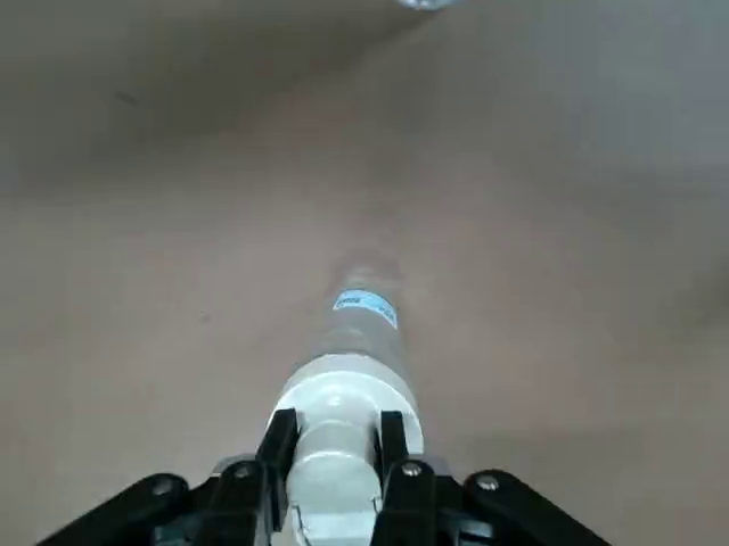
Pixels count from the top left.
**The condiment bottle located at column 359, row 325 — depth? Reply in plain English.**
The z-distance from the camera to the condiment bottle located at column 359, row 325 is 239 mm.

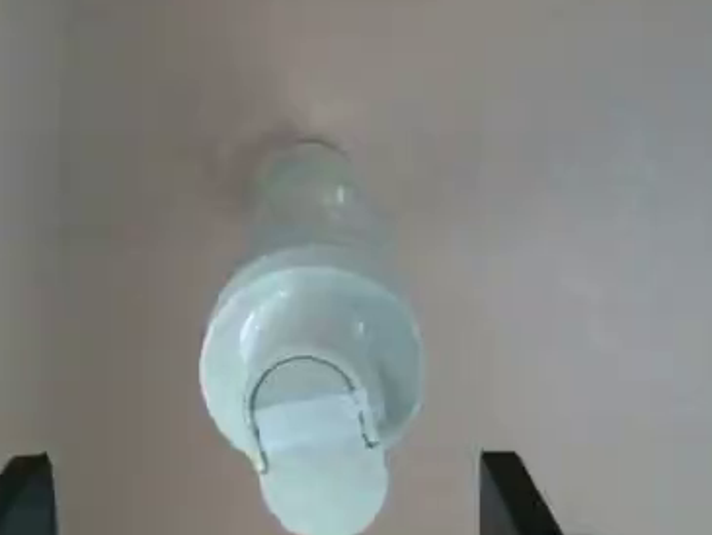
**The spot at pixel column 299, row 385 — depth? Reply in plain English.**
The z-distance from the camera to the spot at pixel column 299, row 385 is 173 mm.

